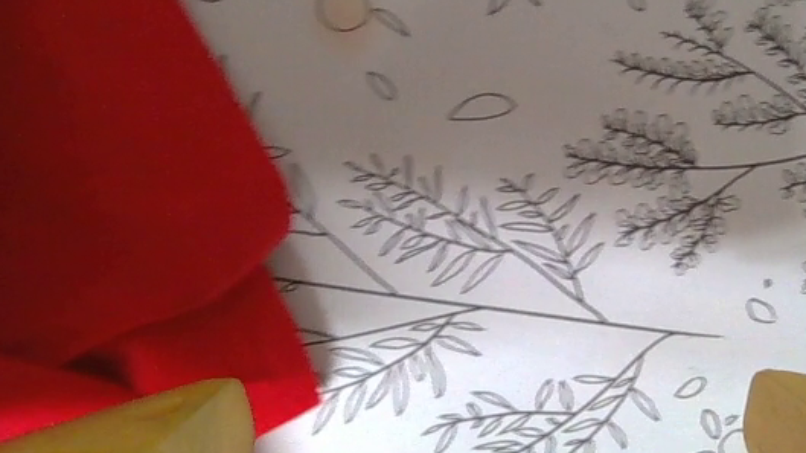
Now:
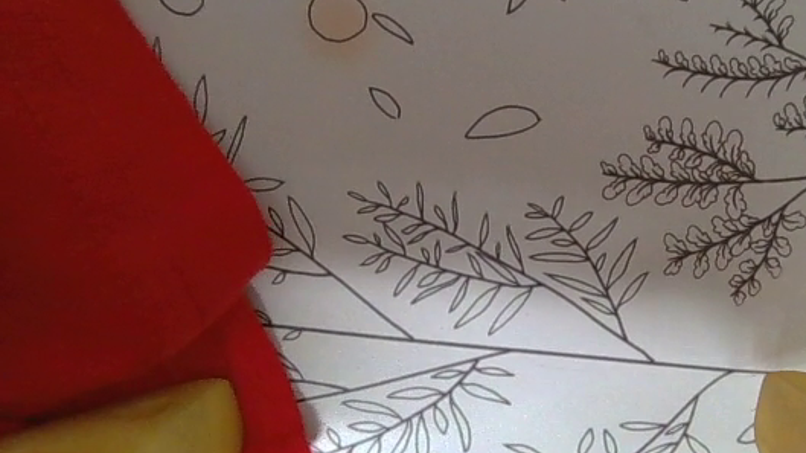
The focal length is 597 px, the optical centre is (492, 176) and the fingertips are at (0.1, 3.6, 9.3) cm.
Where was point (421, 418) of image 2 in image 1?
[399, 366]
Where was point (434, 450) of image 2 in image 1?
[411, 395]
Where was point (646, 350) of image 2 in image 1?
[599, 311]
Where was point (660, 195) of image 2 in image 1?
[614, 177]
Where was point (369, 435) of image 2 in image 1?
[353, 380]
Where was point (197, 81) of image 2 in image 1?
[219, 60]
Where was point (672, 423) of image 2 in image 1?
[620, 377]
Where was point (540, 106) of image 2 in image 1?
[514, 94]
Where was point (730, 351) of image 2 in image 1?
[671, 315]
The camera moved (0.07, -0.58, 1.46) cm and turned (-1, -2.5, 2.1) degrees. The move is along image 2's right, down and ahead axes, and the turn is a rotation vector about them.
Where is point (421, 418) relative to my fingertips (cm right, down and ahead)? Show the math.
In image 1: (399, 366)
Lens distortion: small
Corrected for the turn = (399, 366) rotated by (1, 2.5, -2.1) degrees = (433, 356)
Parallax in y = 356 − 418 = -62 px
Pixels from centre = 356 − 176 = 180 px
Depth = (focal length × move down − pixels from centre × move ahead) ÷ parallax = (597 × (-0.58) − 180 × 1.46) ÷ (-62) = (-346.26 − 262.8) ÷ (-62) = -609.06 ÷ (-62) = 9.8 cm
Right of the camera = (x − centre x) × depth ÷ focal length = (421 − 492) × 9.8 ÷ 597 = -1.2 cm
Down from the camera = (y − centre y) × depth ÷ focal length = (418 − 176) × 9.8 ÷ 597 = 4.0 cm
From the fingertips = (right, down, depth) − fingertips = (-1.2, 4.0, 9.8) − (0.1, 3.6, 9.3) = (-1.3, 0.4, 0.5) cm
Is that point where the fingertips would close? yes
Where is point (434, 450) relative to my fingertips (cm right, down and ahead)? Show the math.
In image 1: (411, 395)
Lens distortion: small
Corrected for the turn = (411, 395) rotated by (1, 2.5, -2.1) degrees = (446, 385)
Parallax in y = 385 − 450 = -65 px
Pixels from centre = 385 − 176 = 209 px
Depth = (focal length × move down − pixels from centre × move ahead) ÷ parallax = (597 × (-0.58) − 209 × 1.46) ÷ (-65) = (-346.26 − 305.14) ÷ (-65) = -651.4 ÷ (-65) = 10.0 cm
Right of the camera = (x − centre x) × depth ÷ focal length = (434 − 492) × 10.0 ÷ 597 = -1.0 cm
Down from the camera = (y − centre y) × depth ÷ focal length = (450 − 176) × 10.0 ÷ 597 = 4.6 cm
From the fingertips = (right, down, depth) − fingertips = (-1.0, 4.6, 10.0) − (0.1, 3.6, 9.3) = (-1.1, 1.0, 0.7) cm
Is that point where the fingertips would close? maybe
